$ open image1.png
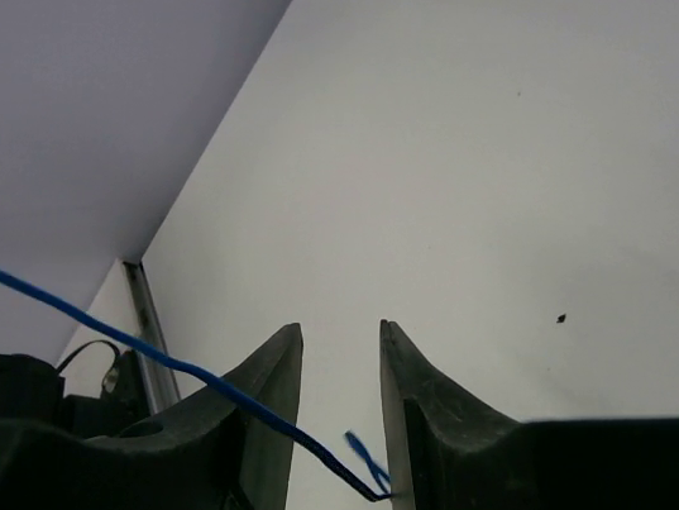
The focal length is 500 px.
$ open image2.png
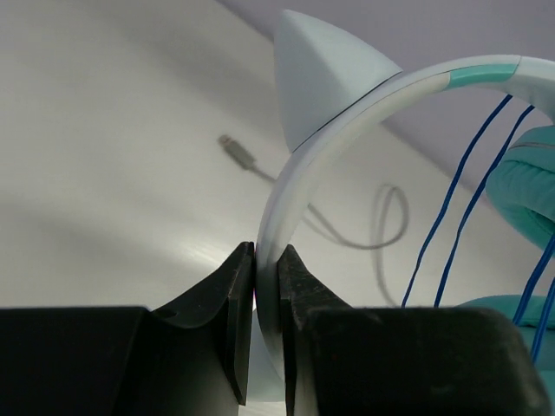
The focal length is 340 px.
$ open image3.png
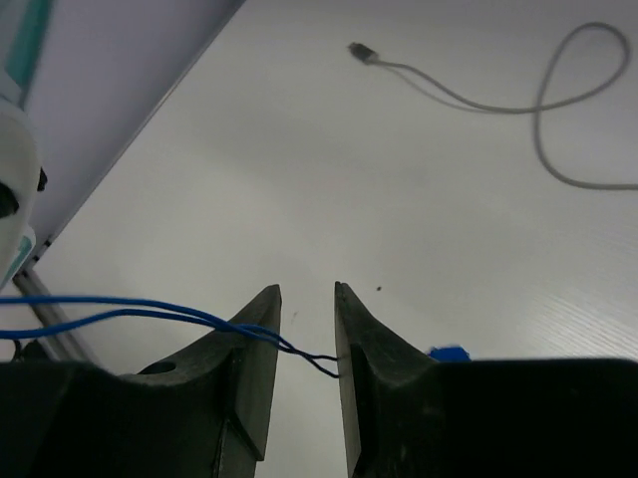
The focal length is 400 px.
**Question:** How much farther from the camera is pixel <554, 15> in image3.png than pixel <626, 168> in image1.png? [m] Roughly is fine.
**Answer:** 0.20 meters

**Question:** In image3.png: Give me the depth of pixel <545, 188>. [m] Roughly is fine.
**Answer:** roughly 0.35 meters

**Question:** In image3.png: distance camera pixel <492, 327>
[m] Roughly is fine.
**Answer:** roughly 0.32 meters

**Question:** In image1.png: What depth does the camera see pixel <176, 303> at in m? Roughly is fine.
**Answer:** roughly 0.53 meters

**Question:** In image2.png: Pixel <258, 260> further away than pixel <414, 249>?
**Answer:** no

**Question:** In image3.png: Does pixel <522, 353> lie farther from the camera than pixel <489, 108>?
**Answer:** no

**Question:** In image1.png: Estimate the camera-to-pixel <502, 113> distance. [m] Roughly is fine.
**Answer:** roughly 0.28 meters

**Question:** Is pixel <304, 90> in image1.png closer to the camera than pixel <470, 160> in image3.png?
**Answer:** no

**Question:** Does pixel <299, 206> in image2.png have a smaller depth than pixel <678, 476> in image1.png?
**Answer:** no

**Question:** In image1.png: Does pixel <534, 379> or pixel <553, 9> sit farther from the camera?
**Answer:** pixel <553, 9>

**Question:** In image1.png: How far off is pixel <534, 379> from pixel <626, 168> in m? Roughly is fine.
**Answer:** roughly 0.10 meters

